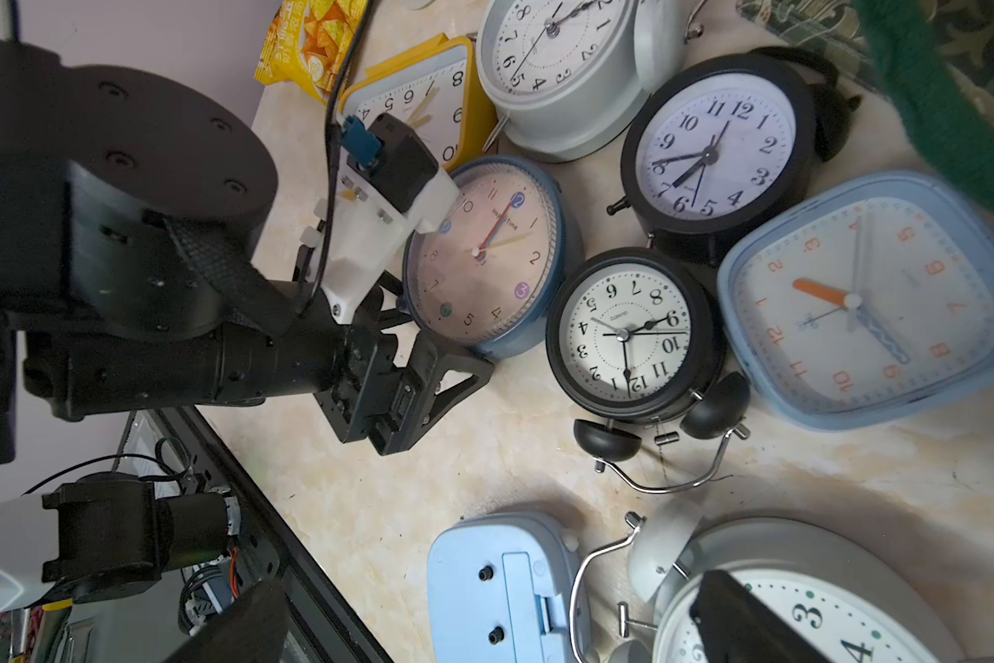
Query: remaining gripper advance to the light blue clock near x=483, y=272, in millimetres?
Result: 208 millimetres
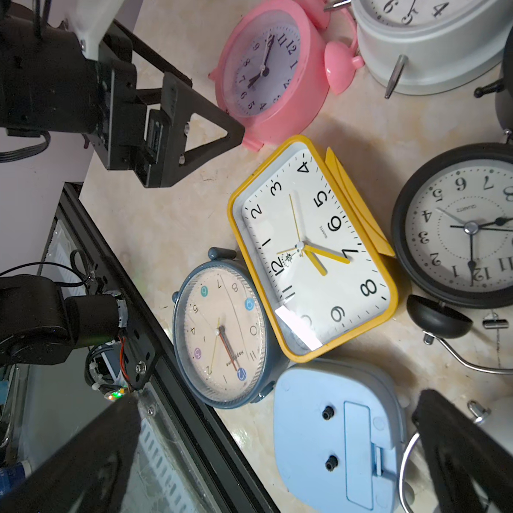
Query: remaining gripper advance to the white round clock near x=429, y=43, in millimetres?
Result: 146 millimetres
